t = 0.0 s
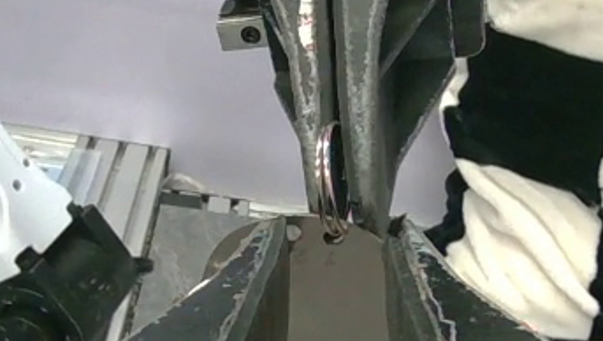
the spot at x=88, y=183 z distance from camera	28.2 inches
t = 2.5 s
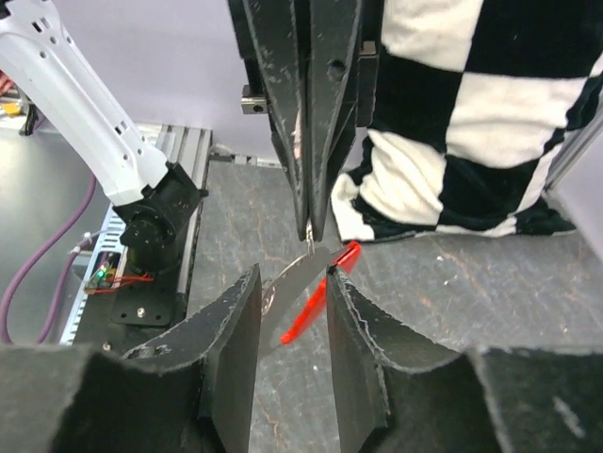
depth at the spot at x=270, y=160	29.5 inches
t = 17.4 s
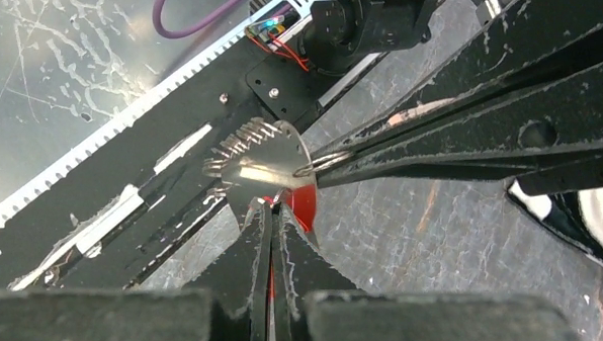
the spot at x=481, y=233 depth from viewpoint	20.4 inches
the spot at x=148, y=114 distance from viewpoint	16.4 inches
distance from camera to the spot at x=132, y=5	17.0 inches
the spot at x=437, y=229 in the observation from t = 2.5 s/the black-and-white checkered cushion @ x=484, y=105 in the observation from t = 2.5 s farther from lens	the spot at x=437, y=229 in the observation from t = 2.5 s
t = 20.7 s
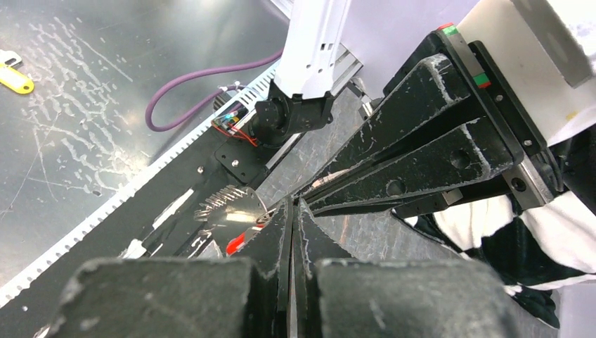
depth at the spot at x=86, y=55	17.2 inches
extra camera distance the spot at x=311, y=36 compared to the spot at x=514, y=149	8.7 inches
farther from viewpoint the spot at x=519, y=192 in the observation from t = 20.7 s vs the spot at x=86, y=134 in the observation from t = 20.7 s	the spot at x=86, y=134 in the observation from t = 20.7 s
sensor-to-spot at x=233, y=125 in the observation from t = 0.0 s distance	30.5 inches
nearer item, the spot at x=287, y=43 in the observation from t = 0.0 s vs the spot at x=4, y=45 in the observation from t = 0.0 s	the spot at x=287, y=43 in the observation from t = 0.0 s
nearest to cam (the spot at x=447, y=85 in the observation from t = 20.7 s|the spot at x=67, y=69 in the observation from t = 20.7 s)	the spot at x=447, y=85 in the observation from t = 20.7 s
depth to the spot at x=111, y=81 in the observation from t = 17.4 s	16.2 inches
